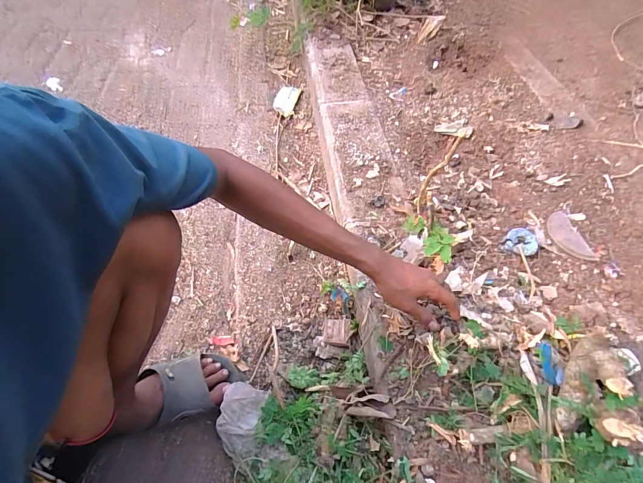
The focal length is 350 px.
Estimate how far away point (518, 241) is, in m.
0.654
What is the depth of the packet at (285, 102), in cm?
114.7
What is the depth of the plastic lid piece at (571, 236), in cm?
68.0
